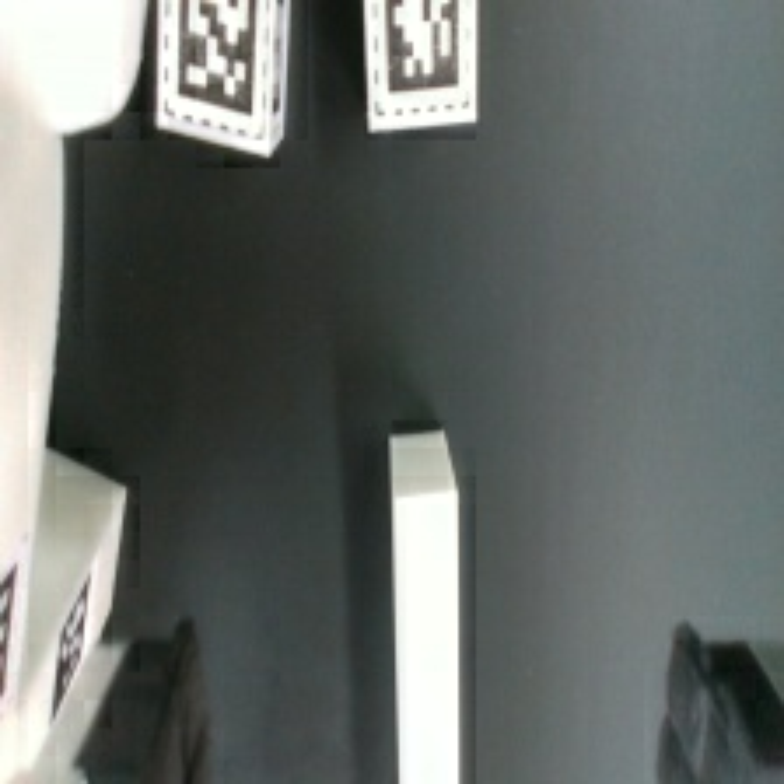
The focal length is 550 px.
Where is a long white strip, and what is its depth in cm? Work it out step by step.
Location: (425, 519)
Endpoints: (398, 608), (457, 607)
Apparent size = √((457 − 398)² + (608 − 607)²) = 59 px
Real size ≈ 2.0 cm
Depth = focal length × real size / apparent size = 550 × 2.0 / 59 = 18.6 cm
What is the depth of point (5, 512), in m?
0.115
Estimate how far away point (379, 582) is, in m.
0.218
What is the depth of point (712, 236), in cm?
20.1
